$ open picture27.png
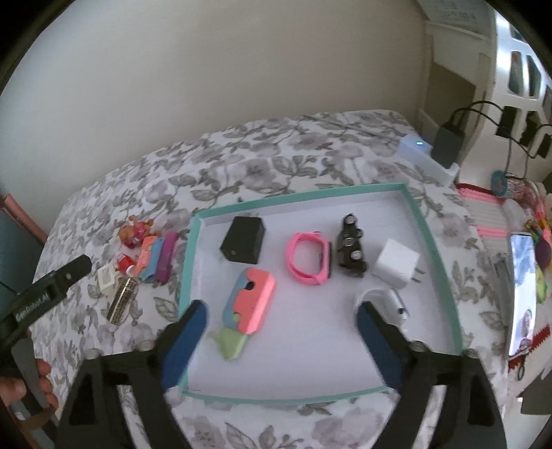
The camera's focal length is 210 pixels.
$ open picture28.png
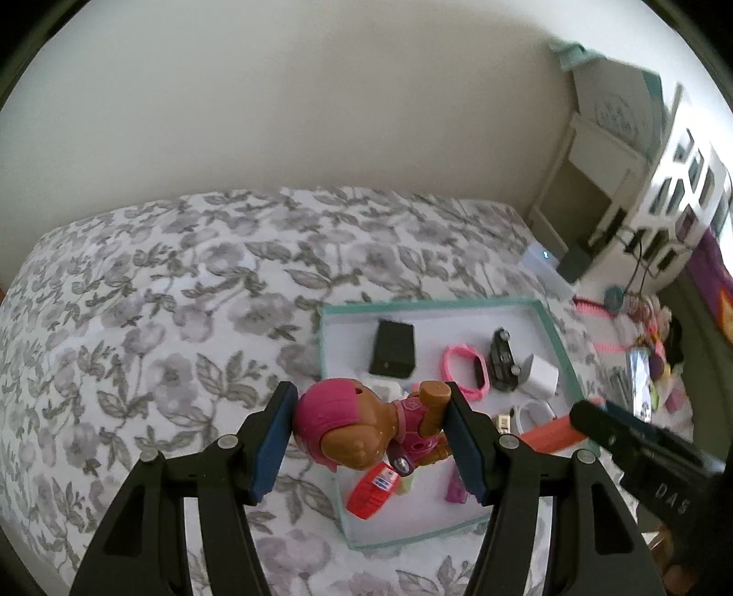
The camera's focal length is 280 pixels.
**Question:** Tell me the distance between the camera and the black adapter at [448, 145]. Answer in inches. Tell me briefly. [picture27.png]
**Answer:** 9 inches, roughly.

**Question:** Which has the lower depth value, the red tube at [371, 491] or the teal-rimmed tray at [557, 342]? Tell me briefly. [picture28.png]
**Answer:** The red tube, I think.

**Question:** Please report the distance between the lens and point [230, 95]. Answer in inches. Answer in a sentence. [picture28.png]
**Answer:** It's roughly 13 inches from the lens.

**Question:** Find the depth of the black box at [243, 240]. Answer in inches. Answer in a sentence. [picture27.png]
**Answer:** The black box at [243, 240] sits about 9 inches away.

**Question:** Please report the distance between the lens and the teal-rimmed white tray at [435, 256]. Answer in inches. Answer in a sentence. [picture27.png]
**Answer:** It's about 8 inches away.

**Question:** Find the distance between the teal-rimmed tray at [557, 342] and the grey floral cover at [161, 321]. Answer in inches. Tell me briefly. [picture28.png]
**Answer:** roughly 20 inches

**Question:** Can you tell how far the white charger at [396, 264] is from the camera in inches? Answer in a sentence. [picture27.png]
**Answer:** Its depth is about 8 inches.

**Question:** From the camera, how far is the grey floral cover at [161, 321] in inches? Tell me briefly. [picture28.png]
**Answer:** 11 inches.

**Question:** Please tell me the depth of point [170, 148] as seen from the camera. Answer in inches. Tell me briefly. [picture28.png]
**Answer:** Roughly 15 inches.

